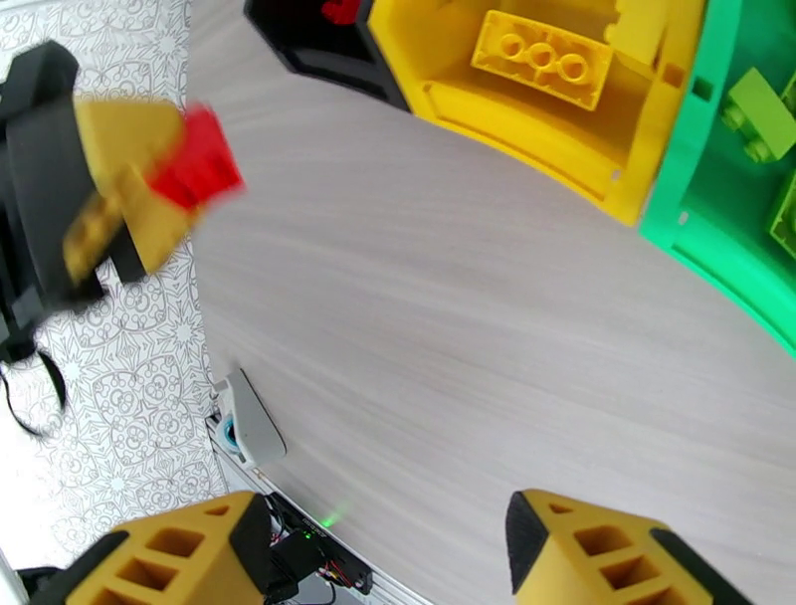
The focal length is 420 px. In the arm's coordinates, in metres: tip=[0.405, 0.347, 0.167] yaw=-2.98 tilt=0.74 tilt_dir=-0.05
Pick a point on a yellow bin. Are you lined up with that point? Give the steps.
Yellow bin: pixel (557, 149)
Going straight down, the gripper lands at: (596, 328)
Error right in the picture ≈ -0.013 m
Error up in the picture ≈ 0.085 m
Picture right, in the arm's axes = (cos(yaw), sin(yaw)) = (cos(-2.98), sin(-2.98)) = (-0.987, -0.161)
Picture up, in the arm's axes = (-sin(yaw), cos(yaw)) = (0.161, -0.987)
Move = error right × picture right + error up × picture up = -0.013 × (-0.987, -0.161) + 0.085 × (0.161, -0.987) = (0.027, -0.082) m
New position = tip + move = (0.405, 0.347) + (0.027, -0.082) = (0.432, 0.265) m
Length of the move = √(0.027² + (-0.082)²) = 0.086 m
Lined up (within 0.02 m)? 0.086 ≥ 0.02, so no
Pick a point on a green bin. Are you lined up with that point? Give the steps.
Green bin: pixel (716, 229)
Going straight down, the gripper lands at: (596, 328)
Error right in the picture ≈ 0.054 m
Error up in the picture ≈ 0.065 m
Picture right, in the arm's axes = (cos(yaw), sin(yaw)) = (cos(-2.98), sin(-2.98)) = (-0.987, -0.161)
Picture up, in the arm's axes = (-sin(yaw), cos(yaw)) = (0.161, -0.987)
Move = error right × picture right + error up × picture up = 0.054 × (-0.987, -0.161) + 0.065 × (0.161, -0.987) = (-0.043, -0.073) m
New position = tip + move = (0.405, 0.347) + (-0.043, -0.073) = (0.362, 0.274) m
Length of the move = √((-0.043)² + (-0.073)²) = 0.085 m
Lined up (within 0.02 m)? 0.085 ≥ 0.02, so no
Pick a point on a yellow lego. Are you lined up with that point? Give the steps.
Yellow lego: pixel (542, 60)
Going straight down, the gripper lands at: (596, 328)
Error right in the picture ≈ -0.025 m
Error up in the picture ≈ 0.130 m
Picture right, in the arm's axes = (cos(yaw), sin(yaw)) = (cos(-2.98), sin(-2.98)) = (-0.987, -0.161)
Picture up, in the arm's axes = (-sin(yaw), cos(yaw)) = (0.161, -0.987)
Move = error right × picture right + error up × picture up = -0.025 × (-0.987, -0.161) + 0.130 × (0.161, -0.987) = (0.046, -0.124) m
New position = tip + move = (0.405, 0.347) + (0.046, -0.124) = (0.451, 0.223) m
Length of the move = √(0.046² + (-0.124)²) = 0.132 m
Lined up (within 0.02 m)? 0.132 ≥ 0.02, so no
